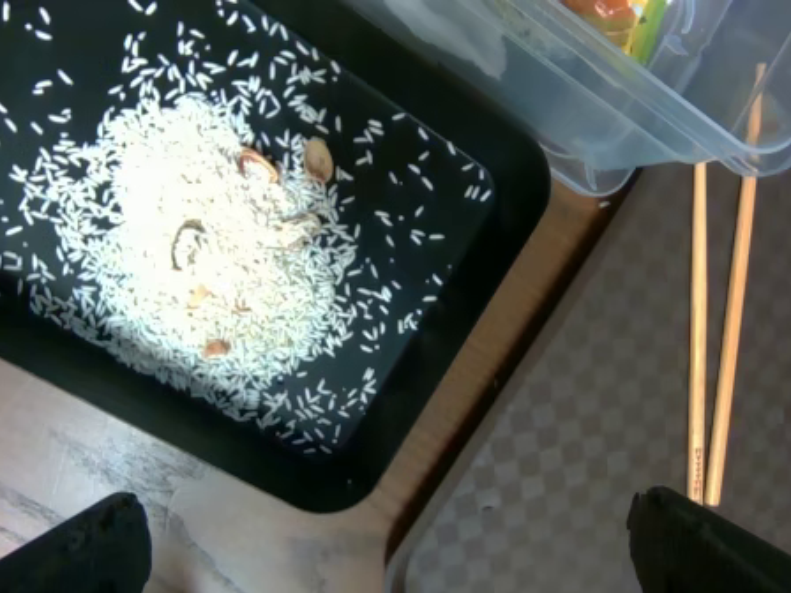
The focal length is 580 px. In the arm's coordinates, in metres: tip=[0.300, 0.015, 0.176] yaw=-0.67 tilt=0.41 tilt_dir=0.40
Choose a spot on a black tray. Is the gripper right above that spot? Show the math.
Black tray: pixel (320, 482)
Spot straight below the gripper: (305, 350)
Error right in the image ≈ 0.006 m
Error up in the image ≈ -0.060 m
Image right, in the arm's axes = (cos(yaw), sin(yaw)) = (cos(-0.67), sin(-0.67)) = (0.784, -0.621)
Image up, in the arm's axes = (-sin(yaw), cos(yaw)) = (0.621, 0.784)
Move = error right × image right + error up × image up = 0.006 × (0.784, -0.621) + (-0.060) × (0.621, 0.784) = (-0.033, -0.051) m
Target = tip + move = (0.300, 0.015) + (-0.033, -0.051) = (0.267, -0.036) m
Distance to move = √((-0.033)² + (-0.051)²) = 0.061 m
Lined up (within 0.02 m)? 0.061 ≥ 0.02, so no
